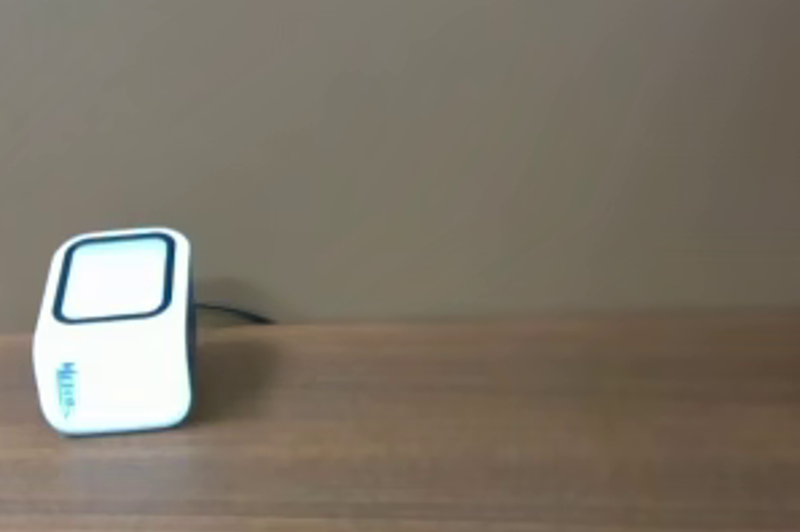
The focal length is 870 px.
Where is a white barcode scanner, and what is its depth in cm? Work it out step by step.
Pixel: (116, 326)
Opposite edges: (36, 331), (194, 331)
Size in the image = 194 − 36 = 158 px
Real size ≈ 9.4 cm
Depth = focal length × real size ÷ size in the image = 870 × 9.4 ÷ 158 = 51.8 cm
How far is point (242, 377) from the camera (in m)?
0.571
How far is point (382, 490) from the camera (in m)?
0.446
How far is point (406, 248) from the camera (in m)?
0.611
